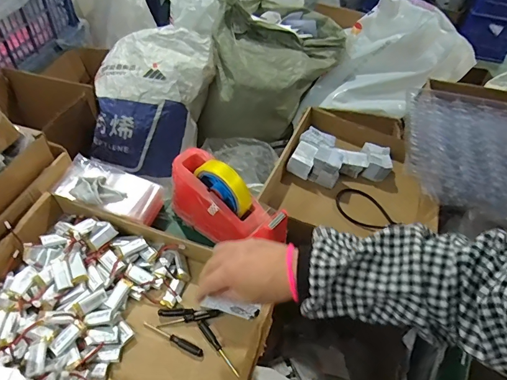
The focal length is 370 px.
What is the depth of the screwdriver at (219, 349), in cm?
48.7
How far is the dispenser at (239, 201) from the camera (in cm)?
55.5
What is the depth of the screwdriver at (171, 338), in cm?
49.2
